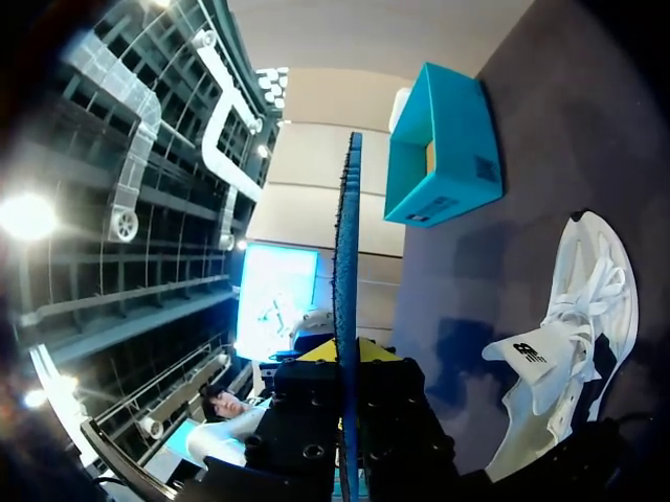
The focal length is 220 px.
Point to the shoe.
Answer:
[571,346]

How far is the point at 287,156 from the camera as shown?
6.909 feet

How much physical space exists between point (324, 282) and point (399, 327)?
44.39 inches

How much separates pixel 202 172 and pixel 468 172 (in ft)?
19.938

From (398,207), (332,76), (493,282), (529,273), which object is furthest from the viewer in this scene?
(332,76)

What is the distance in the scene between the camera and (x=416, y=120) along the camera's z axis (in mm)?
529

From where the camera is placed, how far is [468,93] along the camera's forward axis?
12.09 inches

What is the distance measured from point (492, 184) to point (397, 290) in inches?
67.97

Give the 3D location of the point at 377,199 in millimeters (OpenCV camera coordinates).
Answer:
(273, -571, 2111)

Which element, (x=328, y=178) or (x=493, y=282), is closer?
(x=493, y=282)

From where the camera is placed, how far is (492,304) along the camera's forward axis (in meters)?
0.313

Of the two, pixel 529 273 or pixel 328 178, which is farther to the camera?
pixel 328 178

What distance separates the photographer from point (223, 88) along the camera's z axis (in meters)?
3.217

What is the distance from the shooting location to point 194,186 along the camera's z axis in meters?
4.344

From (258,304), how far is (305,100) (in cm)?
201.1

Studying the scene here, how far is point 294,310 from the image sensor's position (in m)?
1.738

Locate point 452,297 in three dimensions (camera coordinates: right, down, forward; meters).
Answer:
(0.233, 0.091, 0.454)

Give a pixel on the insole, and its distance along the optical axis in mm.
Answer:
(348,315), 82 mm

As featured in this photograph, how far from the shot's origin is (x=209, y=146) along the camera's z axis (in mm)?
3704
